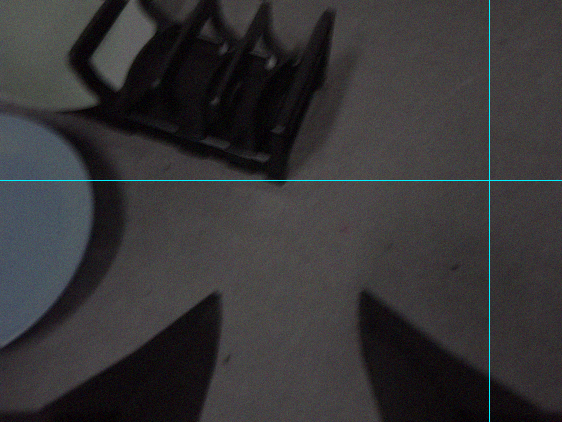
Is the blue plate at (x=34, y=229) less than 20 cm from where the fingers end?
no
